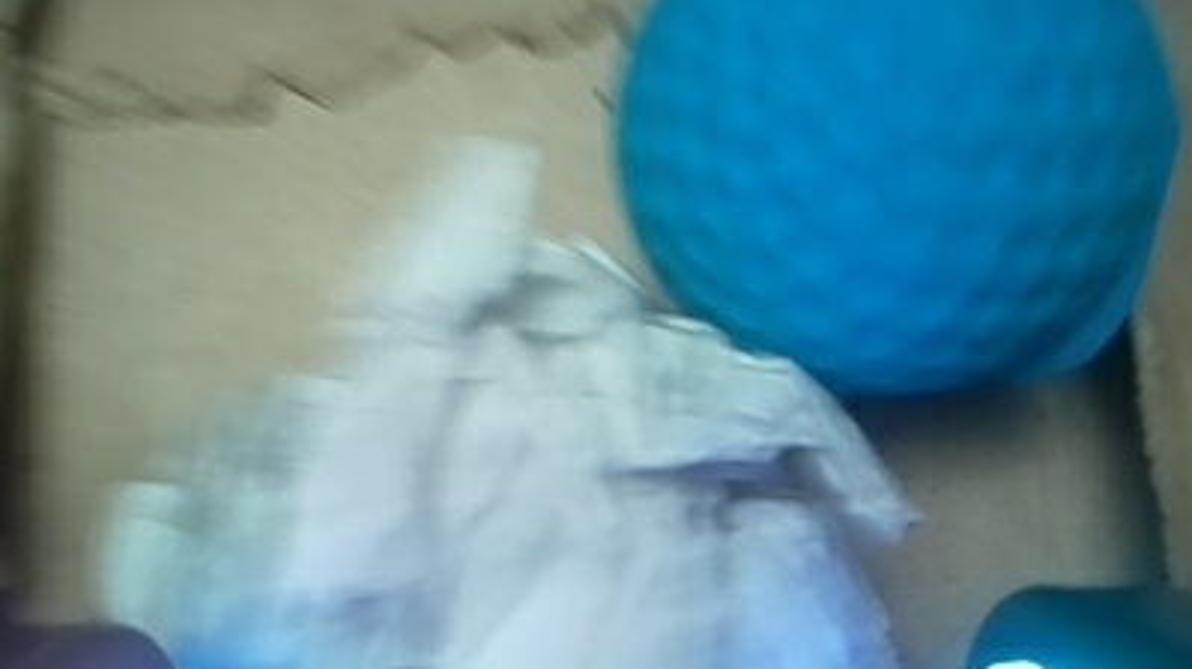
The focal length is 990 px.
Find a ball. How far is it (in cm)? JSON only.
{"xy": [903, 114], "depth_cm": 6.2}
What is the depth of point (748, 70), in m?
0.07
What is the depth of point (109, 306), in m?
0.10
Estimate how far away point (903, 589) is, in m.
0.08
